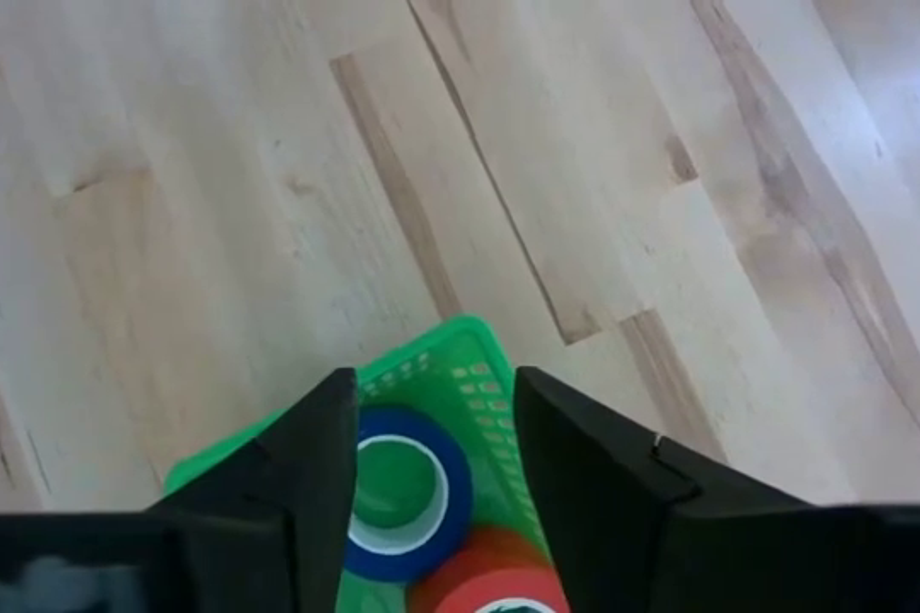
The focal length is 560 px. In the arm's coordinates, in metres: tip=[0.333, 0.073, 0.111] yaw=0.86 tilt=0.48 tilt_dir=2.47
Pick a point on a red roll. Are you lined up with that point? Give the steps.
Red roll: at (488, 578)
Spot straight below the gripper: (428, 383)
Gap right in the image ≈ 0.019 m
Gap up in the image ≈ -0.063 m
Image right, in the arm's axes = (cos(yaw), sin(yaw)) = (cos(0.86), sin(0.86)) = (0.652, 0.758)
Image up, in the arm's axes = (-sin(yaw), cos(yaw)) = (-0.758, 0.652)
Move = gap right × image right + gap up × image up = 0.019 × (0.652, 0.758) + (-0.063) × (-0.758, 0.652) = (0.060, -0.027) m
New position = tip + move = (0.333, 0.073) + (0.060, -0.027) = (0.393, 0.046) m
Distance to move = √(0.060² + (-0.027)²) = 0.066 m
Lined up (within 0.02 m)? 0.066 ≥ 0.02, so no
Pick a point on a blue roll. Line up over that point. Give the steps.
Blue roll: at (402, 491)
Spot straight below the gripper: (428, 383)
Gap right in the image ≈ -0.010 m
Gap up in the image ≈ -0.043 m
Image right, in the arm's axes = (cos(yaw), sin(yaw)) = (cos(0.86), sin(0.86)) = (0.652, 0.758)
Image up, in the arm's axes = (-sin(yaw), cos(yaw)) = (-0.758, 0.652)
Move = gap right × image right + gap up × image up = -0.010 × (0.652, 0.758) + (-0.043) × (-0.758, 0.652) = (0.026, -0.036) m
New position = tip + move = (0.333, 0.073) + (0.026, -0.036) = (0.359, 0.037) m
Distance to move = √(0.026² + (-0.036)²) = 0.044 m
Lined up to begin with (within 0.02 m)? 0.044 ≥ 0.02, so no
